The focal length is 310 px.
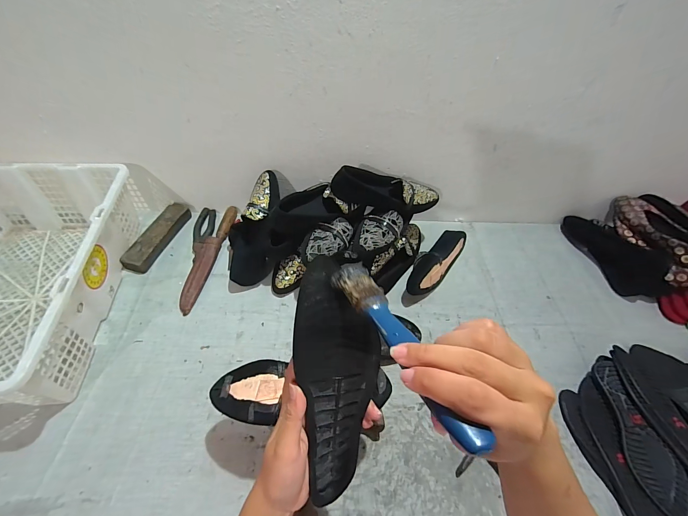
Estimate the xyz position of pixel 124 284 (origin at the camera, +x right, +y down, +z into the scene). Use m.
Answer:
(-0.477, 0.057, 0.671)

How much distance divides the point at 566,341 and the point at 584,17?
0.609 meters

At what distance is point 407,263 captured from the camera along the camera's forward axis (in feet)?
2.448

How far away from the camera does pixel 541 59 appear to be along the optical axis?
56.0cm

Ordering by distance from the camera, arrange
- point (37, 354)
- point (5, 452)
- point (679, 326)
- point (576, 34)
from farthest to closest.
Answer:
1. point (679, 326)
2. point (576, 34)
3. point (5, 452)
4. point (37, 354)

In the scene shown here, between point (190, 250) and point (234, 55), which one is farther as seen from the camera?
point (190, 250)

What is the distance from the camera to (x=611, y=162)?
76.4 centimetres

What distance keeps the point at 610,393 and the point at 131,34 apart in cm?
104.4

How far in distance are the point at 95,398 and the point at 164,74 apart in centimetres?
58.1

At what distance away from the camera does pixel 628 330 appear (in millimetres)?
698

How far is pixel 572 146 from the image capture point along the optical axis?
0.719 m

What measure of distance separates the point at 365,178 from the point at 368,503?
0.566 metres

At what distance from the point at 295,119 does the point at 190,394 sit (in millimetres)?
562

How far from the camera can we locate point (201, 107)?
0.603m

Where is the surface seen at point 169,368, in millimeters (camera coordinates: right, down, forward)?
(-321, 203, 569)

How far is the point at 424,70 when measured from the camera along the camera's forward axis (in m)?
0.563

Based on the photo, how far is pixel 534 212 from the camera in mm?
846

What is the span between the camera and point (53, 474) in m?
0.456

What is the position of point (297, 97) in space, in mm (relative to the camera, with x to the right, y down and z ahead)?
(-91, -312, 602)

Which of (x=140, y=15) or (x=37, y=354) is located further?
(x=140, y=15)

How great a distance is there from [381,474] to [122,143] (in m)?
0.813

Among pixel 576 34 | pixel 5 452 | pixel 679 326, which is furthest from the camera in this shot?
pixel 679 326
